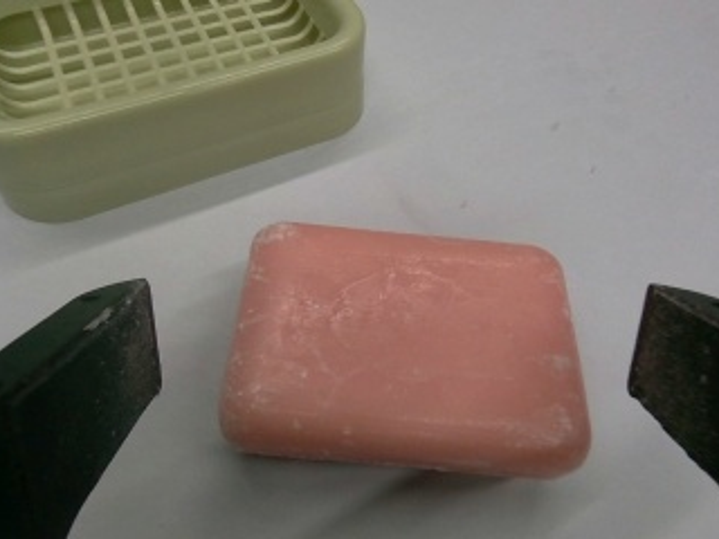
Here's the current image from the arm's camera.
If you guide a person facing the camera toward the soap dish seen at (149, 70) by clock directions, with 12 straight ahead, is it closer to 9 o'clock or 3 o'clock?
3 o'clock
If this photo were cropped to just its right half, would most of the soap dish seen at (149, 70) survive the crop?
no
